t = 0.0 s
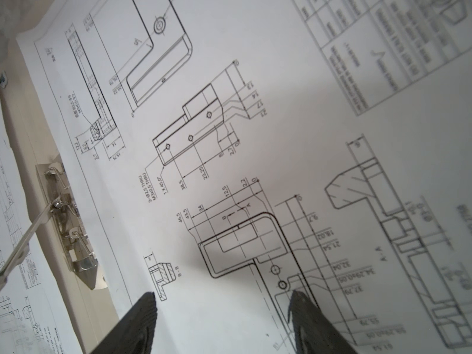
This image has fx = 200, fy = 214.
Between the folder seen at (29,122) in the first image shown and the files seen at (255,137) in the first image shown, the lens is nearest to the files.
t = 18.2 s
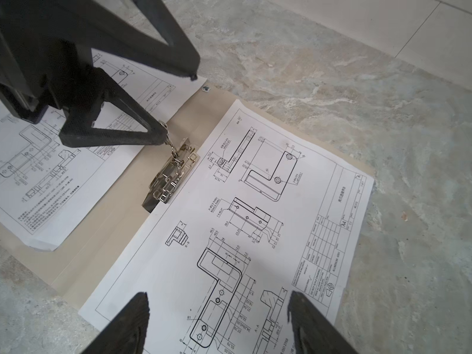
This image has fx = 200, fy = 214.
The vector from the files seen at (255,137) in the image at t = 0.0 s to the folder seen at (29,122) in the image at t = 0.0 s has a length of 8 inches.
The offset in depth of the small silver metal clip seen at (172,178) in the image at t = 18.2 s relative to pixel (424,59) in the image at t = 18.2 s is -7 inches.
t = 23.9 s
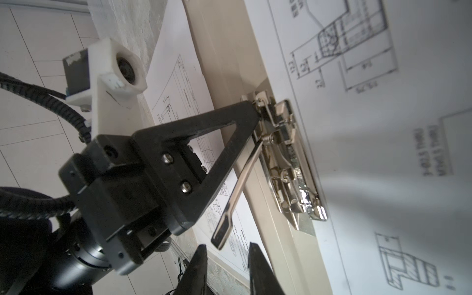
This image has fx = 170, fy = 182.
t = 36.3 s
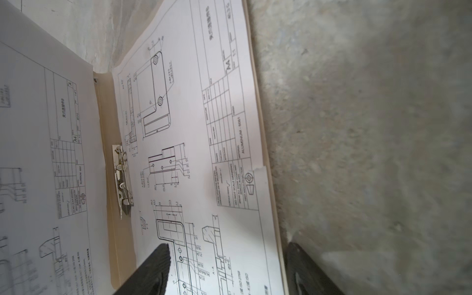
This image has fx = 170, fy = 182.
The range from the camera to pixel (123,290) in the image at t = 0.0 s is 5 inches.
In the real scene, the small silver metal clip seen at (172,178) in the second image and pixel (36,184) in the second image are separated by 6 inches, point to point.
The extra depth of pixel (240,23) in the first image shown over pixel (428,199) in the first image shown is 1 inch.
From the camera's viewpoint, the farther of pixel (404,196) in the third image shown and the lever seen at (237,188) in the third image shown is the lever seen at (237,188) in the third image shown.
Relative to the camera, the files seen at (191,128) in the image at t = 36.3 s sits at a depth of 6 inches.
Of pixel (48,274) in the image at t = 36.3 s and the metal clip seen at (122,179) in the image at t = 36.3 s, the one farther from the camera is the metal clip seen at (122,179) in the image at t = 36.3 s.
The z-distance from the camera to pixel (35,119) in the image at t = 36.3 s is 5 inches.
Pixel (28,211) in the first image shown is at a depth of 7 inches.
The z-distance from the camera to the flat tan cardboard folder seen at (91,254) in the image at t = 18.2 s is 7 inches.
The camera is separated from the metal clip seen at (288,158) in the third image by 4 inches.
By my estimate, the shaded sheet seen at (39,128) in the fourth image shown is 6 inches from the camera.
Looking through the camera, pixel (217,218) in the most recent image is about 5 inches away.
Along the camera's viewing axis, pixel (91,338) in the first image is 6 inches out.
